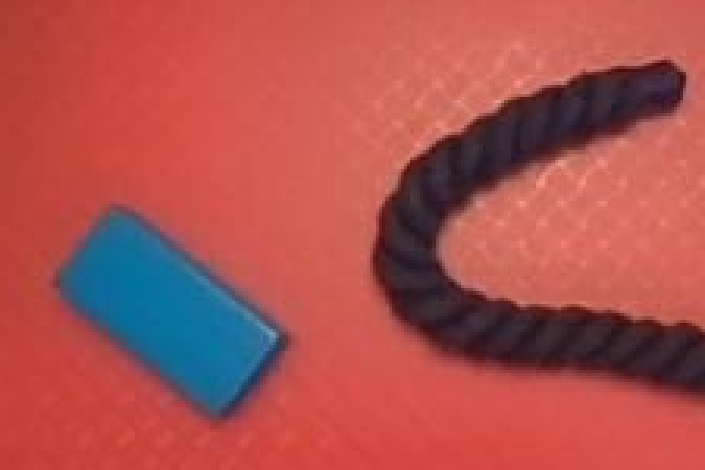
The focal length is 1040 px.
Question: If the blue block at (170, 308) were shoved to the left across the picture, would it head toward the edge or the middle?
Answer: the edge

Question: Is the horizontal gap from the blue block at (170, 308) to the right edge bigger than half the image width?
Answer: yes

